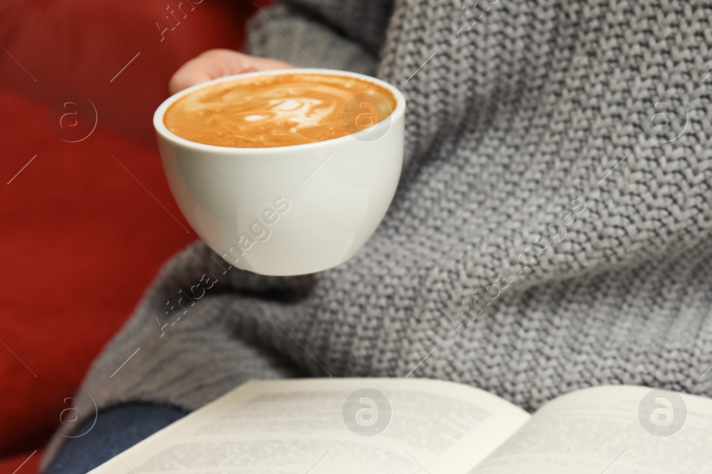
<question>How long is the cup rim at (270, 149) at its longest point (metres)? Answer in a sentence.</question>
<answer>The physical length of the cup rim at (270, 149) comes to roughly 0.092 m.</answer>
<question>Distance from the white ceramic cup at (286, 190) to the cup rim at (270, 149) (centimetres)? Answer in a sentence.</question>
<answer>Going straight from the cup rim at (270, 149) to the white ceramic cup at (286, 190) covers 1.8 cm.</answer>
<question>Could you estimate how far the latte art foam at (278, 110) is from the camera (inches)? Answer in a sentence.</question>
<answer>The latte art foam at (278, 110) appears at a camera distance of 20.3 in.</answer>
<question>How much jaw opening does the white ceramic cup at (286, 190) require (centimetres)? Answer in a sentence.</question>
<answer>The white ceramic cup at (286, 190) is approximately 8.5 cm in width.</answer>
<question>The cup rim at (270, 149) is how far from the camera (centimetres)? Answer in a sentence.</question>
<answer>From the lens, the cup rim at (270, 149) is about 47.6 cm away.</answer>
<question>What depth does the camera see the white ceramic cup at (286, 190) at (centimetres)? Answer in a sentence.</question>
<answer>Along the camera's viewing axis, the white ceramic cup at (286, 190) is 48.7 cm out.</answer>
